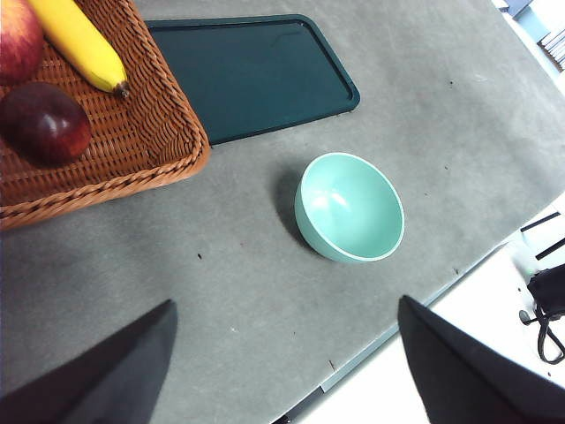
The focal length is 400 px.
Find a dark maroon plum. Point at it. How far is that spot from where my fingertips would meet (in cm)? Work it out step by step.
Where the fingertips would meet: pixel (292, 309), depth ~ 12.3 cm
Dark maroon plum: pixel (44, 124), depth ~ 29.0 cm
Forward = object depth - fingertip depth = 29.0 - 12.3 = 16.7 cm
Right of the fingertips ~ -17.7 cm
Down from the fingertips ~ -9.3 cm
Distance = sqrt(forward**2 + right**2 + down**2) = sqrt(16.7**2 + (-17.7)**2 + (-9.3)**2) = 26.1 cm
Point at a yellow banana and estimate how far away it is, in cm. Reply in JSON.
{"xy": [79, 40], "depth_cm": 34.9}
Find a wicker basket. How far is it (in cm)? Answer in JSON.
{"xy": [141, 132], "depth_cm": 37.7}
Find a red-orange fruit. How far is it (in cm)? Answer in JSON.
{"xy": [18, 40], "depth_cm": 30.5}
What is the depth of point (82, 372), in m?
0.082
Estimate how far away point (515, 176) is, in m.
0.653
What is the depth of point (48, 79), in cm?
36.3
